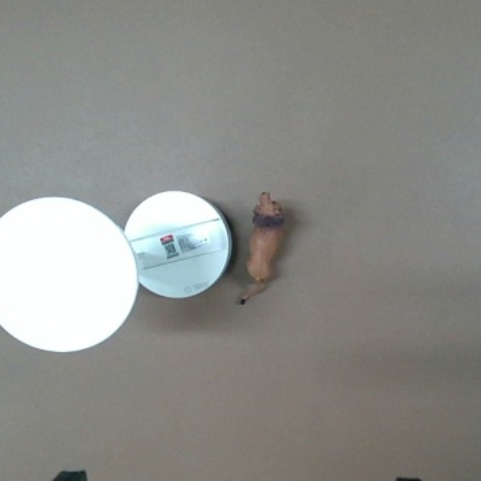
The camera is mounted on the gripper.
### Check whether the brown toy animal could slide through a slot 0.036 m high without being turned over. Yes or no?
No.

